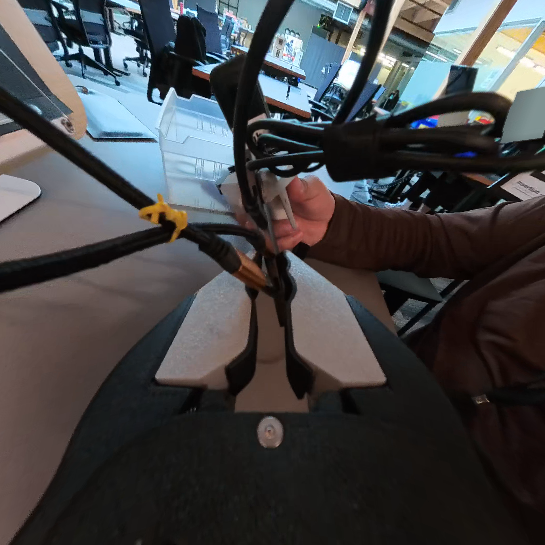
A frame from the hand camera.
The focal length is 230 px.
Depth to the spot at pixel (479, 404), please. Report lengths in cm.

That's 27.3 cm.

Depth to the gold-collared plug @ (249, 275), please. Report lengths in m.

Roughly 0.096 m from the viewpoint.

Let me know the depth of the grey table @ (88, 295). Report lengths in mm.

Looks like 209 mm.

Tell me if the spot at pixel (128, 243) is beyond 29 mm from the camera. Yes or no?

Yes

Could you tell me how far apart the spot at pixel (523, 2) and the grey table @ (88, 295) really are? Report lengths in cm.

About 661.2 cm.

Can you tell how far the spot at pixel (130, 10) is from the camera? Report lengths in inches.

Its depth is about 116.2 in.

